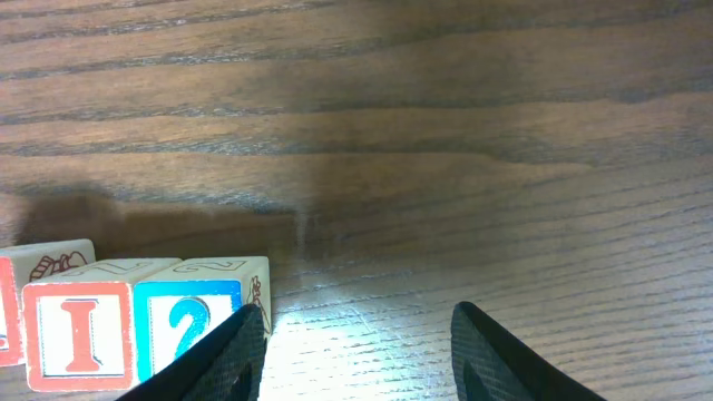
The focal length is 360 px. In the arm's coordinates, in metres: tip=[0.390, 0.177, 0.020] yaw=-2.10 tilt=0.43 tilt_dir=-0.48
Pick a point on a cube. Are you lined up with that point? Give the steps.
Cube: pixel (189, 296)
Spot straight below the gripper: (355, 300)
Error right in the picture ~ -0.042 m
Error up in the picture ~ 0.009 m
Picture right, in the arm's axes = (cos(yaw), sin(yaw)) = (cos(-2.10), sin(-2.10)) = (-0.505, -0.863)
Picture up, in the arm's axes = (-sin(yaw), cos(yaw)) = (0.863, -0.505)
Move = error right * picture right + error up * picture up = -0.042 * (-0.505, -0.863) + 0.009 * (0.863, -0.505) = (0.029, 0.032) m
Goal = tip + move = (0.390, 0.177) + (0.029, 0.032) = (0.419, 0.209) m
Distance to move = sqrt(0.029**2 + 0.032**2) = 0.043 m
Lined up (within 0.02 m)? 0.043 >= 0.02, so no
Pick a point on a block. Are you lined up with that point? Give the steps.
Block: pixel (36, 261)
Spot straight below the gripper: (355, 300)
Error right in the picture ~ -0.091 m
Error up in the picture ~ 0.016 m
Picture right, in the arm's axes = (cos(yaw), sin(yaw)) = (cos(-2.10), sin(-2.10)) = (-0.505, -0.863)
Picture up, in the arm's axes = (-sin(yaw), cos(yaw)) = (0.863, -0.505)
Move = error right * picture right + error up * picture up = -0.091 * (-0.505, -0.863) + 0.016 * (0.863, -0.505) = (0.060, 0.070) m
Goal = tip + move = (0.390, 0.177) + (0.060, 0.070) = (0.450, 0.247) m
Distance to move = sqrt(0.060**2 + 0.070**2) = 0.092 m
Lined up (within 0.02 m)? 0.092 >= 0.02, so no
